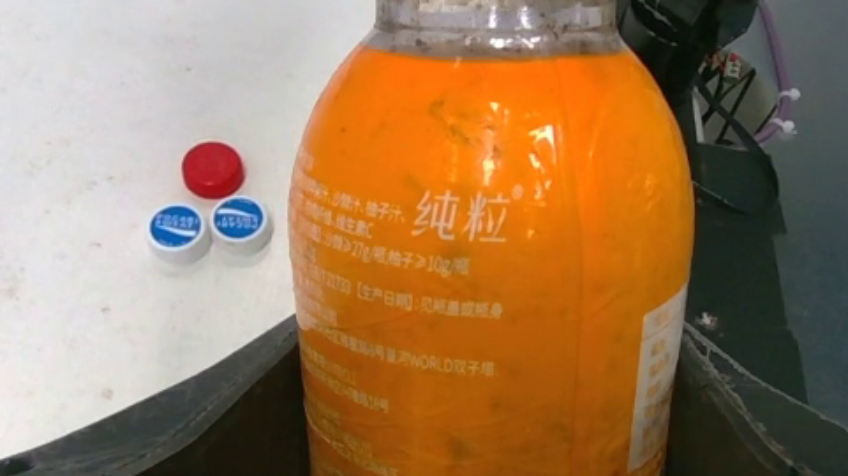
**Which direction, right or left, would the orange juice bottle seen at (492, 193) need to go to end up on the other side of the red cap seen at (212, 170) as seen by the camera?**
left

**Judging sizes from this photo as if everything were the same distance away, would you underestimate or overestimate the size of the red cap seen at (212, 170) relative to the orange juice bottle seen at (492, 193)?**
underestimate

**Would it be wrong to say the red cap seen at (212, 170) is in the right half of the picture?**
yes

